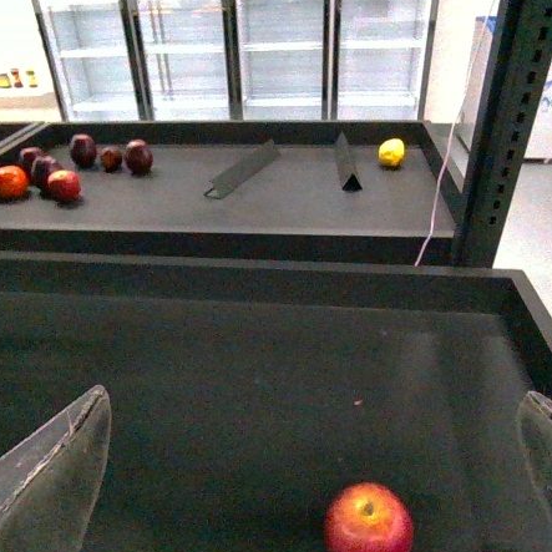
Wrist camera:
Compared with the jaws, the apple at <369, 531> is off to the right.
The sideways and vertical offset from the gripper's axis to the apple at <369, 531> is 2.9 inches to the right and 12.6 inches down.
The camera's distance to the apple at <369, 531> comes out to 16.8 inches.
